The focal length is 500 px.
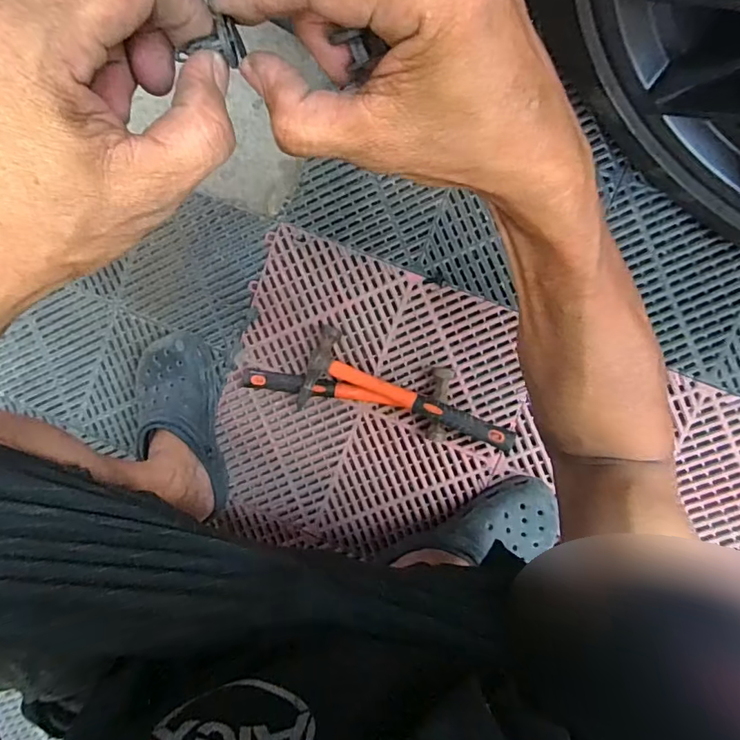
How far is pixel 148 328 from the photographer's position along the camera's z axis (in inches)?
29.11

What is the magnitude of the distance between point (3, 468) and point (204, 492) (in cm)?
36.7

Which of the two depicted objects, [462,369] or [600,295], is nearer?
[600,295]

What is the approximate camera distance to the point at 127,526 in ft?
1.175

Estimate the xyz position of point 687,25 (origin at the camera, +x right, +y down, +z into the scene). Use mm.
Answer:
(298, -324, 470)

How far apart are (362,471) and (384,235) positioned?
330 millimetres

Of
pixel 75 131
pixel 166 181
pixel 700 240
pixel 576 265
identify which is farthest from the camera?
pixel 700 240

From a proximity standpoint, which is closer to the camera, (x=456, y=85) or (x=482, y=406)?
(x=456, y=85)

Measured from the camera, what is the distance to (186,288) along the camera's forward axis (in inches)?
28.74

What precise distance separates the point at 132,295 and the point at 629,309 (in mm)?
686

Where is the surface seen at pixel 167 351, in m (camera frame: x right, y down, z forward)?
(-0.275, -0.025, 0.679)

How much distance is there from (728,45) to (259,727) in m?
0.644

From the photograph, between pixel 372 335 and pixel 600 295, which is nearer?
pixel 600 295

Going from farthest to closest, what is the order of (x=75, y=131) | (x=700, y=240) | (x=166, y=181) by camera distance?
(x=700, y=240)
(x=166, y=181)
(x=75, y=131)

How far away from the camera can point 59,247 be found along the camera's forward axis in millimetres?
172

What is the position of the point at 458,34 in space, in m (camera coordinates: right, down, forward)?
(0.029, -0.108, 0.160)

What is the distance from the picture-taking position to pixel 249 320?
70.7 centimetres

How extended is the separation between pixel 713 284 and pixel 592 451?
0.448m

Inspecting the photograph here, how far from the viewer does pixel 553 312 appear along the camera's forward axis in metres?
0.276

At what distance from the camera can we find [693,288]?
24.84 inches

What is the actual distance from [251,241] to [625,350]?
55.7cm

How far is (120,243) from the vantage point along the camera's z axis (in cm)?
18.8

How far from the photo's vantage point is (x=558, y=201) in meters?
0.214
